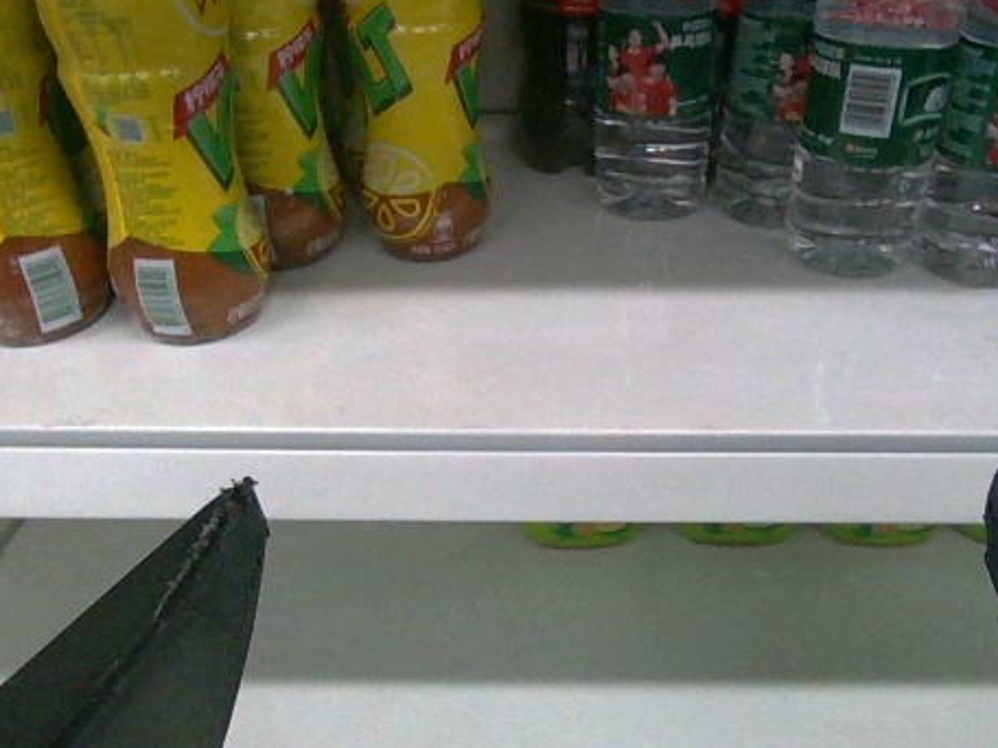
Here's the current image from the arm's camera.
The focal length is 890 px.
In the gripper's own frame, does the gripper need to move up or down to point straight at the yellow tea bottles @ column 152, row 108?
Shift down.

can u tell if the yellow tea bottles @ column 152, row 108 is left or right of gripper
The yellow tea bottles @ column 152, row 108? left.

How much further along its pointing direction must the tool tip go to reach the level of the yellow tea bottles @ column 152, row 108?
Approximately 24.9 centimetres.

